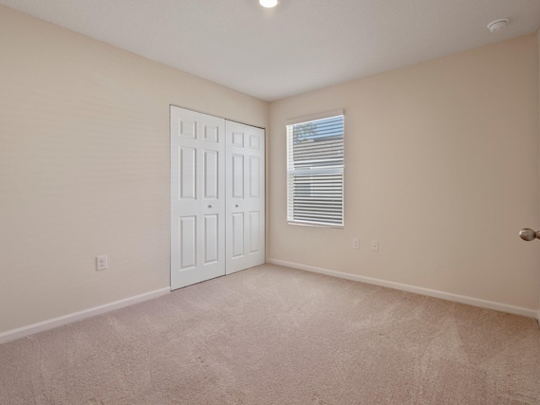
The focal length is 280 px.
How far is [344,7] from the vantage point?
2.13 m

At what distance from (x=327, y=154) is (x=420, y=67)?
1407mm

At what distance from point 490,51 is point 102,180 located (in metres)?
3.83

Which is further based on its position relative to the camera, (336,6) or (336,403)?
(336,6)

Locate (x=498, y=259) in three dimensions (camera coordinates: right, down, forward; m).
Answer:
(2.15, 0.53, 2.57)

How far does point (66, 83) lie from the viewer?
2522 mm

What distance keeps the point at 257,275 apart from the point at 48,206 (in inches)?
92.8

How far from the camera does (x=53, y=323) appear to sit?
2.45 metres

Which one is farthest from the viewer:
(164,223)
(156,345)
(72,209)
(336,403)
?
(164,223)

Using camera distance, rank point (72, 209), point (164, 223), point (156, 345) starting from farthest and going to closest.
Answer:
1. point (164, 223)
2. point (72, 209)
3. point (156, 345)

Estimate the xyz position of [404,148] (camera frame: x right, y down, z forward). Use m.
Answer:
(1.51, -0.60, 3.10)

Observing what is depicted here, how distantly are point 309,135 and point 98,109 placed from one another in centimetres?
249

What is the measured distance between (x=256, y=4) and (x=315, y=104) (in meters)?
1.89

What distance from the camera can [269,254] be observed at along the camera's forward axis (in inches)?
176

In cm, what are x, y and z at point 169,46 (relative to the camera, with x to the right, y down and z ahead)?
(-95, -150, 277)

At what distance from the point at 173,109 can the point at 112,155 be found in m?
0.87

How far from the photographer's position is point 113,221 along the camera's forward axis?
281 cm

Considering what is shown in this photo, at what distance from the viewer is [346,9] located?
7.09ft

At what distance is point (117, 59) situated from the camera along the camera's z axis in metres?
2.84

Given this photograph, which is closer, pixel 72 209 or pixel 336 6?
pixel 336 6

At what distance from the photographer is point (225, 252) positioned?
12.6ft

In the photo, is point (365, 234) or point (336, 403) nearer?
point (336, 403)

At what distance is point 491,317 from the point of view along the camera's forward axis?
243 centimetres
